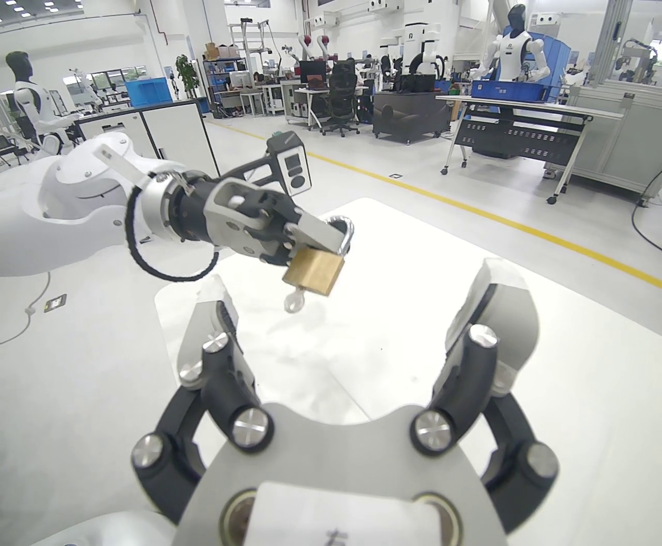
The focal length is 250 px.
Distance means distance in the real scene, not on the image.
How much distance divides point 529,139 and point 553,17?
3.92 meters

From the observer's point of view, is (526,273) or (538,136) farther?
(538,136)

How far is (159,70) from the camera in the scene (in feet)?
17.25

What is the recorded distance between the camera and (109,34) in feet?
14.45

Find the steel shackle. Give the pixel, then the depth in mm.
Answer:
[348, 229], 222 mm

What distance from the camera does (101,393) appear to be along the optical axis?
1.12 metres

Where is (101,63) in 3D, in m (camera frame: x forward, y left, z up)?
(4.610, 4.942, 4.188)

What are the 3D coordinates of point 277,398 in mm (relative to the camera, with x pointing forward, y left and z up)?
(330, 75, -189)

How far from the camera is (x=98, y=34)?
430.2cm

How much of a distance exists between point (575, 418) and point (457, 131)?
317.6 centimetres

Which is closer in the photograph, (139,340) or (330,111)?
(139,340)

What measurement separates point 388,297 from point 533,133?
9.073ft

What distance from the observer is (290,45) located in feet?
19.73

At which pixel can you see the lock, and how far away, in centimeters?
(315, 271), 20.1 centimeters

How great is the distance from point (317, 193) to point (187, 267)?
149.0 centimetres

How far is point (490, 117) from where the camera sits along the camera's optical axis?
2452mm

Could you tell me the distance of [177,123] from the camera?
214.5cm

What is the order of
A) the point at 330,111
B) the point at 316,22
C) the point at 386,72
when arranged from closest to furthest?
the point at 386,72 < the point at 330,111 < the point at 316,22

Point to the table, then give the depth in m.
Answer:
(424,227), 0.622 m

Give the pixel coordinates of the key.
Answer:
(296, 302)

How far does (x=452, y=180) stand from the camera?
268.0 centimetres
